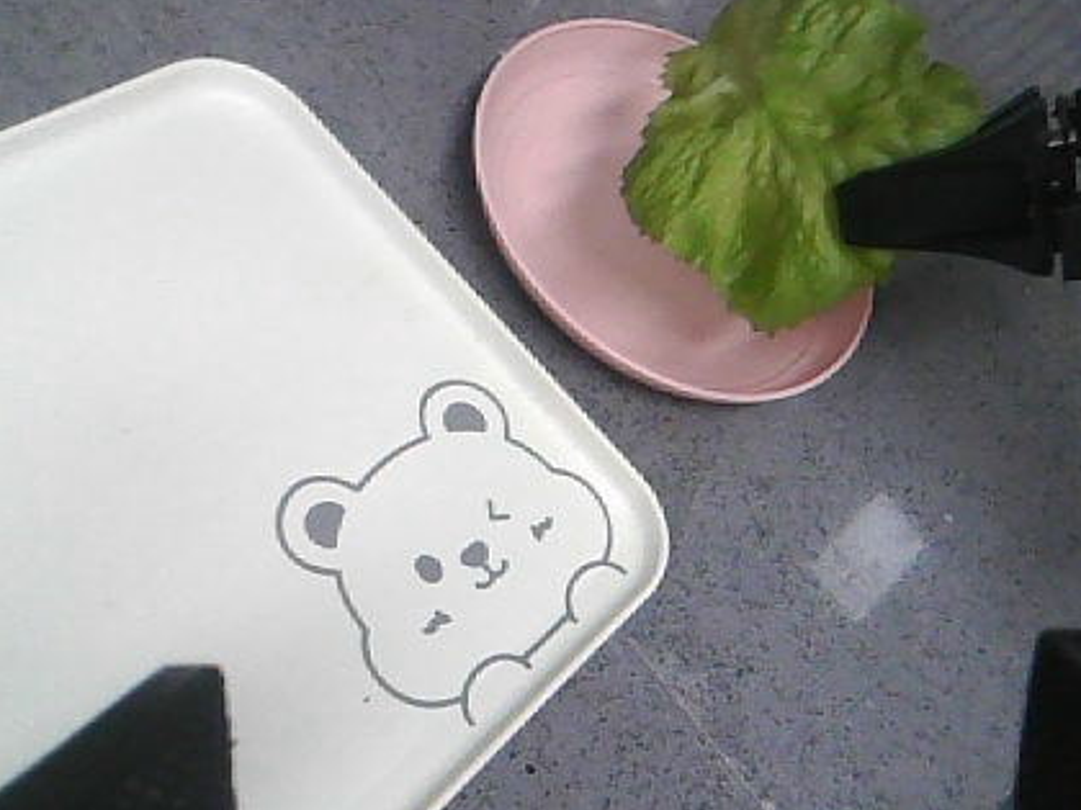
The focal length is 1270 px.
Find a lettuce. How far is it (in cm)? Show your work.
Pixel: (814, 86)
Endpoints: (696, 264), (910, 10)
Size in pixels = sqrt((910 - 696)**2 + (264 - 10)**2) = 332 px
Physical size ~ 12.5 cm
Distance from the camera = focal length * physical size / size in pixels = 1270 * 12.5 / 332 = 47.8 cm
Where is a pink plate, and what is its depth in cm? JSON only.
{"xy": [567, 99], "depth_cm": 56.8}
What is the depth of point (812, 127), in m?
0.47
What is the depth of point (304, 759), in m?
0.39
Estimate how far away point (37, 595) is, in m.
0.38
